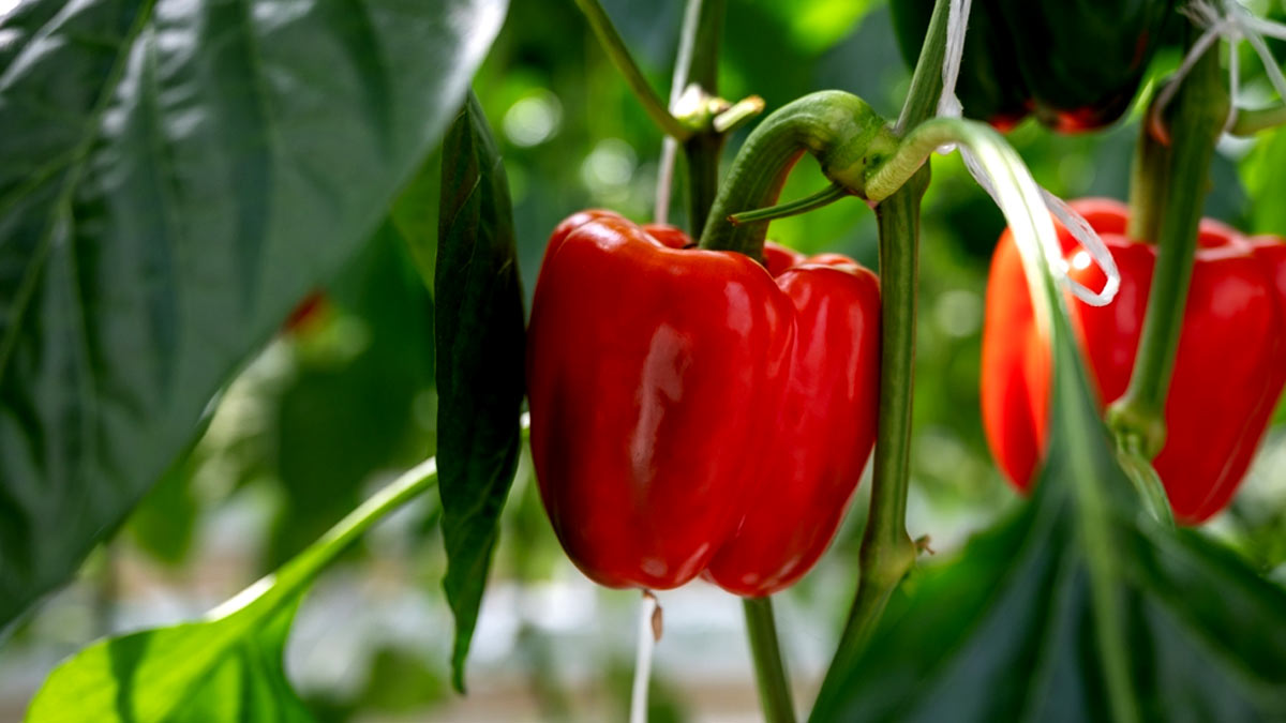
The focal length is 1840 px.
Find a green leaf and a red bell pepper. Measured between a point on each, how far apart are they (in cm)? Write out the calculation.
Green leaf: at (475, 362), depth: about 43.1 cm
Red bell pepper: at (697, 404), depth: about 43.4 cm
Difference across the image: about 5.3 cm
Depth difference = 43.4 - 43.1 = 0.3 cm
Distance = sqrt(difference across the image^2 + depth difference^2) = sqrt(5.3^2 + 0.3^2) = 5.3 cm
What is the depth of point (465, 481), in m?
0.429
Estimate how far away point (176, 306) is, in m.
0.340
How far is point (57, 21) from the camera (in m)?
0.359
